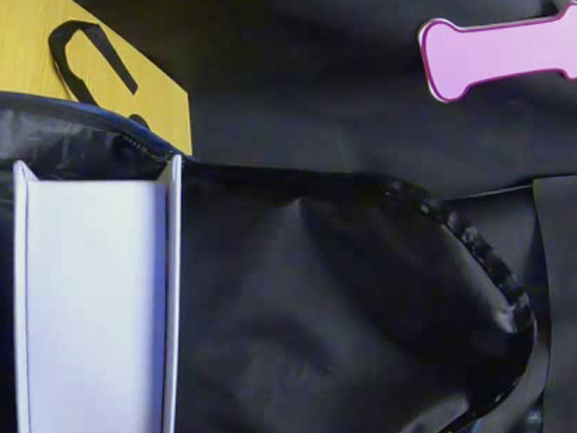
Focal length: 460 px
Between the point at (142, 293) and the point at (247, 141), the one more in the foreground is the point at (142, 293).
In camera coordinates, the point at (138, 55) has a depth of 20.0 inches.
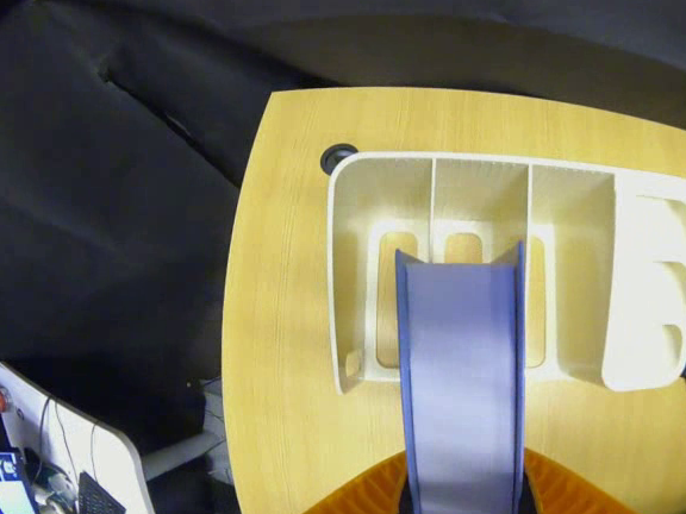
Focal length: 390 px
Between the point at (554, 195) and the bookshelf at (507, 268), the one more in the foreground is the bookshelf at (507, 268).
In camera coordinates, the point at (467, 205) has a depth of 15.0 inches.
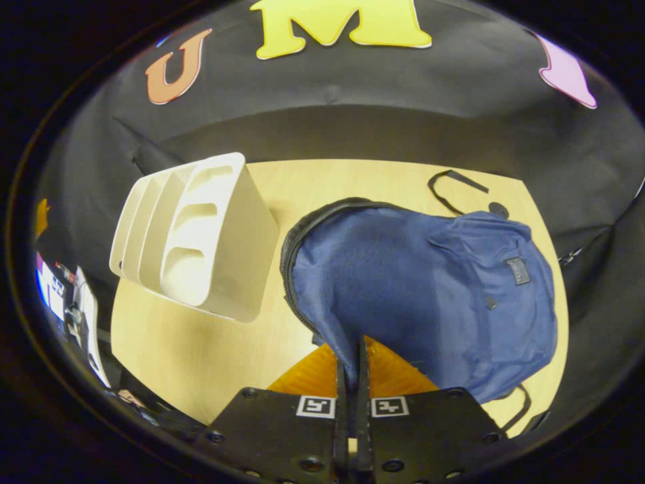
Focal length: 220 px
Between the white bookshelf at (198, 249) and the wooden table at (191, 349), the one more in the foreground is the white bookshelf.
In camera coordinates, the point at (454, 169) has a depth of 18.0 inches.
